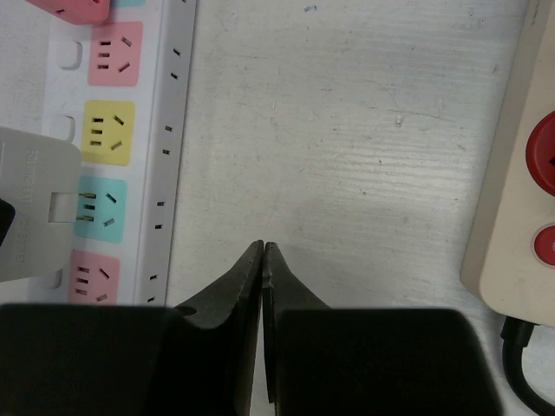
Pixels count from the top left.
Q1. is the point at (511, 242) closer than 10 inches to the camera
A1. Yes

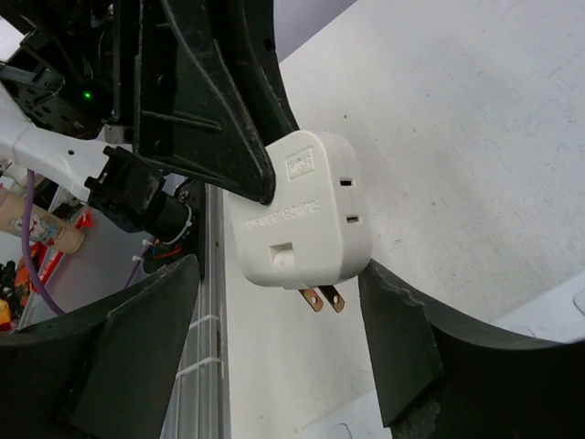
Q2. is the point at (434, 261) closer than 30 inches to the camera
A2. Yes

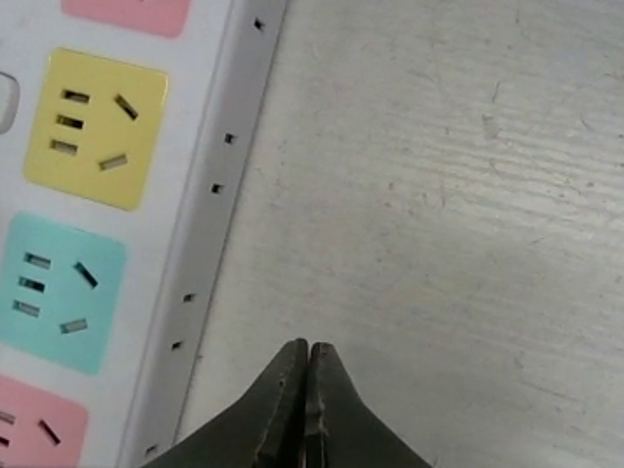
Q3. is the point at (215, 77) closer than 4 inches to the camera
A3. No

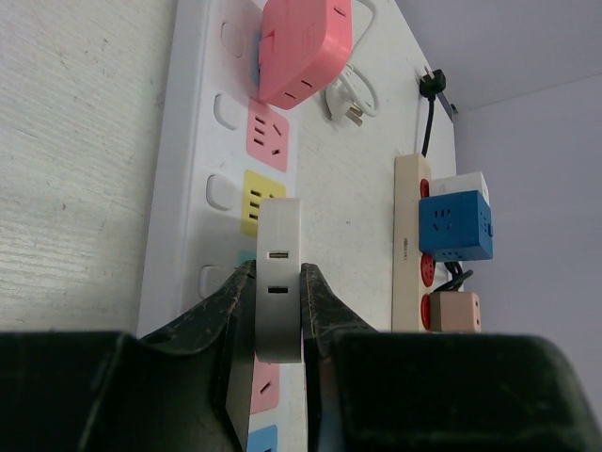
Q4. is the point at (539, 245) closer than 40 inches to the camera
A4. Yes

